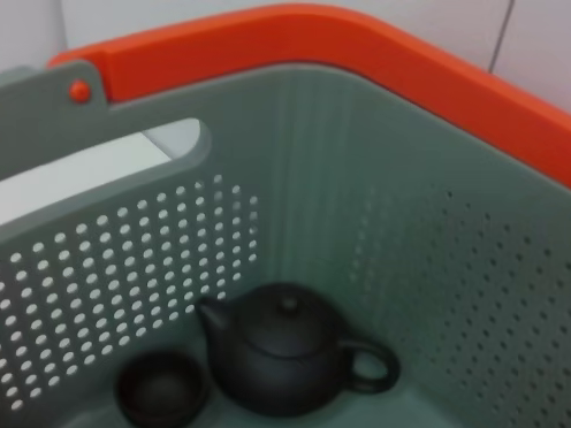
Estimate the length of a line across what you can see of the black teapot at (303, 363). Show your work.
Physical span: about 7.2 cm
Opposite edges: (286, 284), (314, 408)
Span in pixels = sqrt((314 - 286)^2 + (408 - 284)^2) = 127 px
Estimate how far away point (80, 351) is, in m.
0.35
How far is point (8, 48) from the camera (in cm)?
57.5
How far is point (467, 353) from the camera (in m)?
0.35
